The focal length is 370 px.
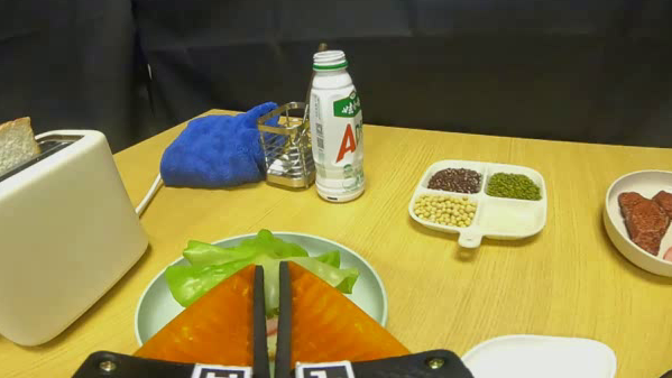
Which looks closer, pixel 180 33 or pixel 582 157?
pixel 582 157

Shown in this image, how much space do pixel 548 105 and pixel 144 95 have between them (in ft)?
3.682

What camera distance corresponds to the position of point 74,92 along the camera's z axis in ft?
2.703

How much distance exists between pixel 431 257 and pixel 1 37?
1.085m

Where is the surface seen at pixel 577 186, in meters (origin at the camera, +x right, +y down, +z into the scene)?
(0.325, 0.015, 0.418)

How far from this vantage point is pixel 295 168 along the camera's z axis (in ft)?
1.627

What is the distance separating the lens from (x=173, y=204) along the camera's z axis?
18.94 inches

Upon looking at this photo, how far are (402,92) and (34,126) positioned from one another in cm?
95.2

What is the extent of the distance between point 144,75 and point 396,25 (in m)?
0.859

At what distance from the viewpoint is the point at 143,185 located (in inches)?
20.58

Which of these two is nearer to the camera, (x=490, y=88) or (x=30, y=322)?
(x=30, y=322)

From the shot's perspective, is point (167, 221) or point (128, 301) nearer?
point (128, 301)

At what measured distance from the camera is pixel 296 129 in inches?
18.72

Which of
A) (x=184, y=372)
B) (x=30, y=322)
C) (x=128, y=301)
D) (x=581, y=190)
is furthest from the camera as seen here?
(x=581, y=190)

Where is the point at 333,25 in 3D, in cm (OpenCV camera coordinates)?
(0.4, -34.4, 61.7)

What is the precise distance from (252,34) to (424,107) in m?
0.416

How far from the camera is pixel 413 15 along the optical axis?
536 millimetres

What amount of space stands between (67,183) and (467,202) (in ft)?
1.342

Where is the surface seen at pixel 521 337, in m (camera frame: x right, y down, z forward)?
(0.149, 0.141, 0.242)

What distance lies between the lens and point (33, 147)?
0.266 meters

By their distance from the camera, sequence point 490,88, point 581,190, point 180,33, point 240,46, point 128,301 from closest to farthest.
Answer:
point 128,301
point 581,190
point 490,88
point 240,46
point 180,33

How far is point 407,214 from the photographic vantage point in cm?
43.3

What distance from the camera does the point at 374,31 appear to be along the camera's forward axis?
23.14 inches
